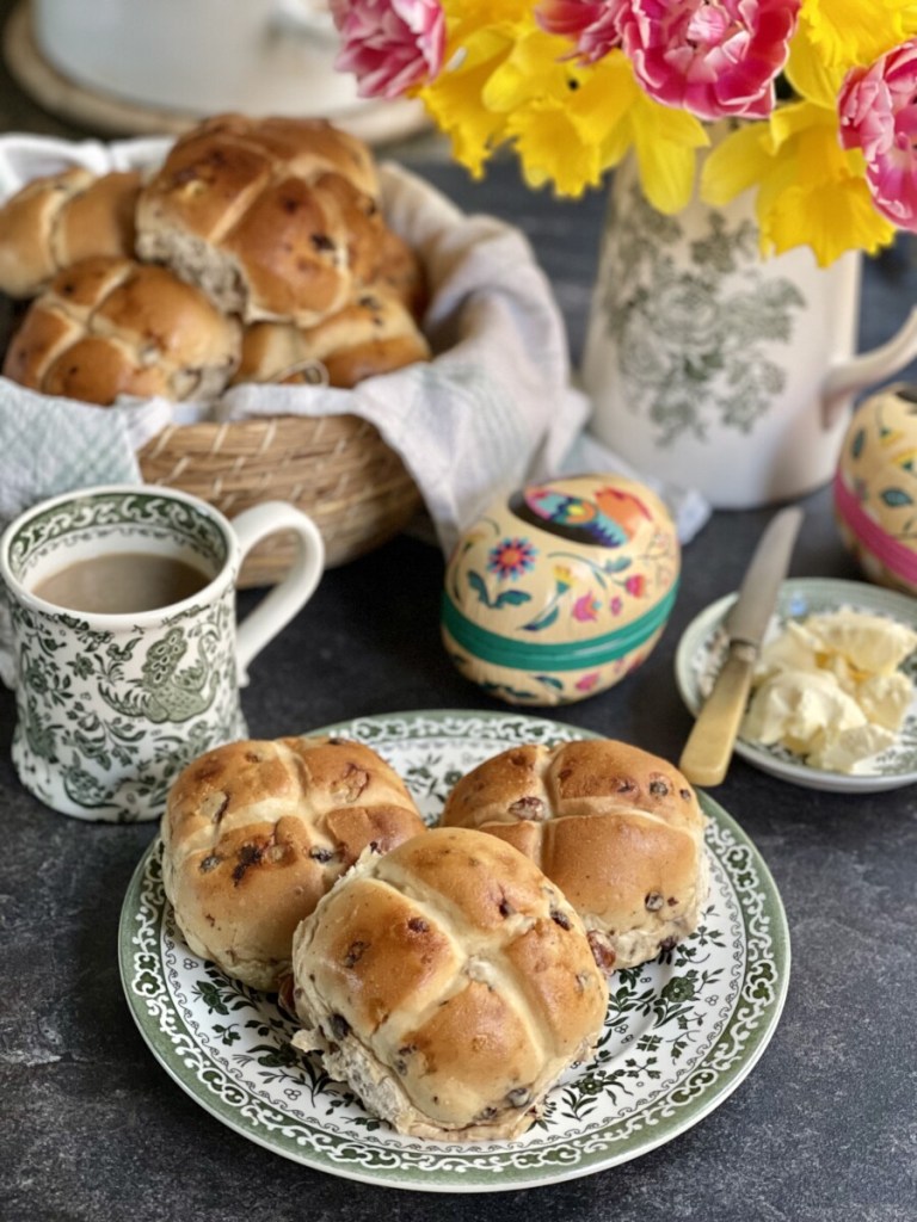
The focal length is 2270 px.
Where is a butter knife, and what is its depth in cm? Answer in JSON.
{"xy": [740, 653], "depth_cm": 92.0}
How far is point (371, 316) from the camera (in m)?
0.99
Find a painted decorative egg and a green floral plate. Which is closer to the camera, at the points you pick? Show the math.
Painted decorative egg: pixel (560, 588), depth ≈ 89.7 cm
Green floral plate: pixel (584, 1112), depth ≈ 74.1 cm
Compare the depths: 74.1 < 89.7
Answer: green floral plate
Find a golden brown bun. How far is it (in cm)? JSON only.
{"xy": [448, 986], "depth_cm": 71.5}
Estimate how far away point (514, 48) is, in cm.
85.7
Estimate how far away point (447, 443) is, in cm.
96.9
